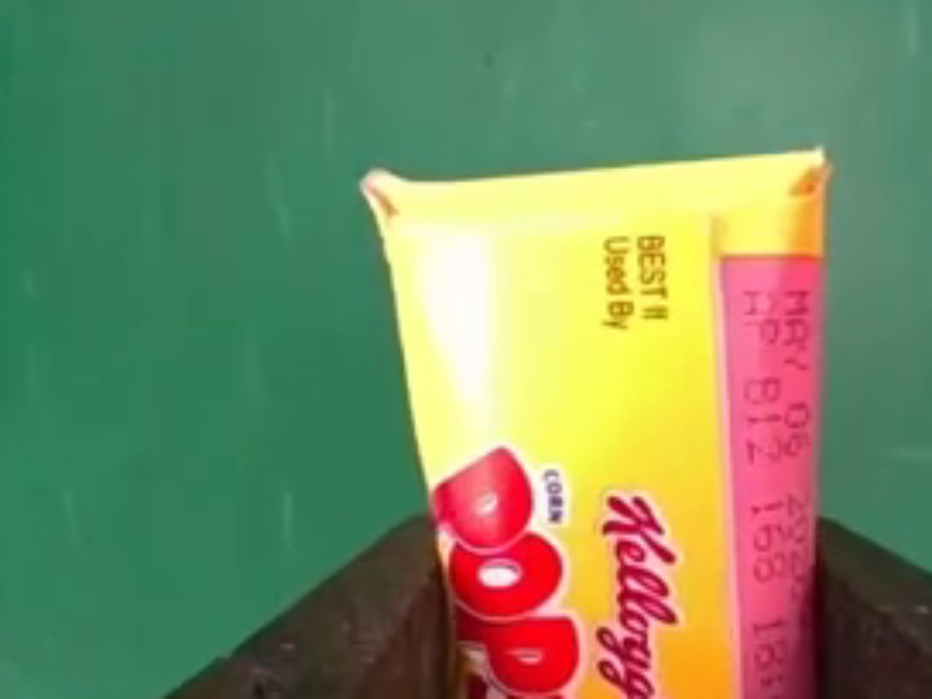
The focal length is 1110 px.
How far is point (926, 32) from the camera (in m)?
0.215
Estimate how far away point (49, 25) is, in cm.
22.9
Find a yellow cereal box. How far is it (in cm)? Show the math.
Position in the image: (604, 289)
Opposite edges: (445, 568), (811, 563)
Span in the image = √((811 − 445)² + (568 − 563)²) = 366 px
Real span ≈ 3.1 cm
Depth = focal length × real span ÷ span in the image = 1110 × 3.1 ÷ 366 = 9.4 cm
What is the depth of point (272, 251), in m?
0.228
